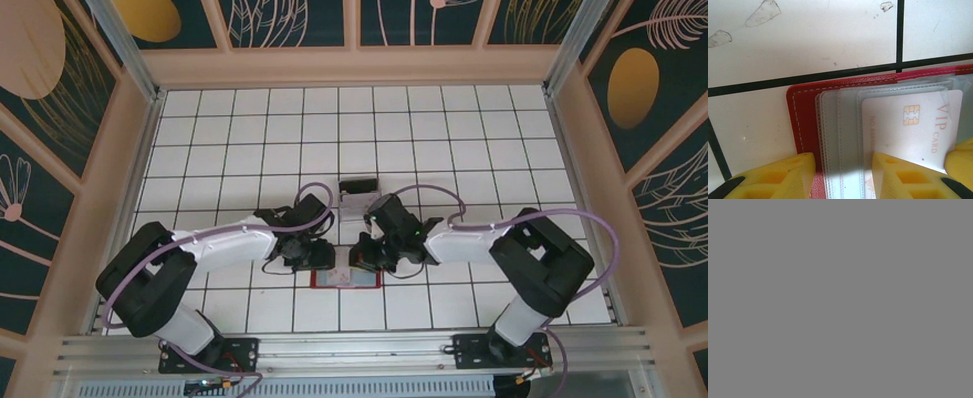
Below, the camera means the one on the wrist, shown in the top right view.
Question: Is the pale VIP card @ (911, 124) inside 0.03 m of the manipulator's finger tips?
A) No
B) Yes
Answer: A

